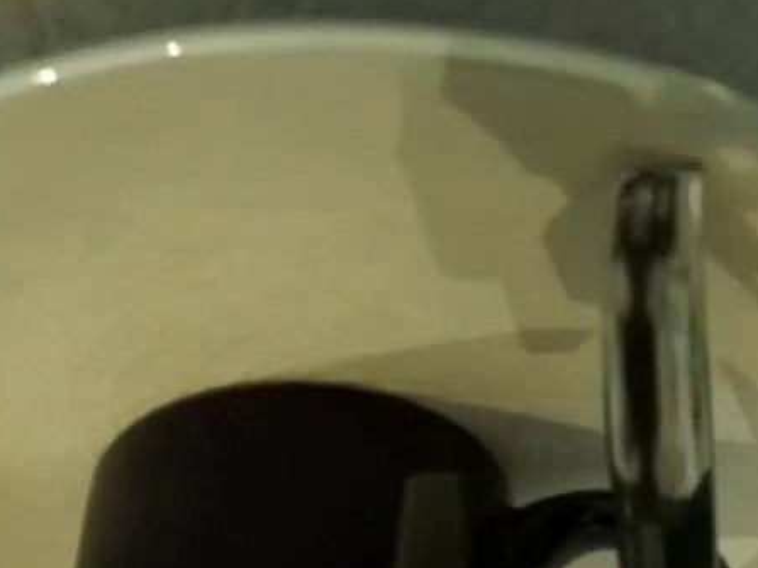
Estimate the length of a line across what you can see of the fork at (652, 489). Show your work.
Physical span ≈ 1.4 cm
Edges: (612, 491), (715, 486)
Span in the image = √((715 − 612)² + (491 − 486)²) = 103 px
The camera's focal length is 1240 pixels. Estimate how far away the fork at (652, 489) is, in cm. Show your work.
Depth = focal length × physical span ÷ span in the image = 1240 × 1.4 ÷ 103 = 16.9 cm
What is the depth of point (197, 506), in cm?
20.0
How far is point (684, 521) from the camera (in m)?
0.164
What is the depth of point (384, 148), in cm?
16.0
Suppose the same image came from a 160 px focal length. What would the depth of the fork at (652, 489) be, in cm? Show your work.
Depth = focal length × physical span ÷ span in the image = 160 × 1.4 ÷ 103 = 2.2 cm
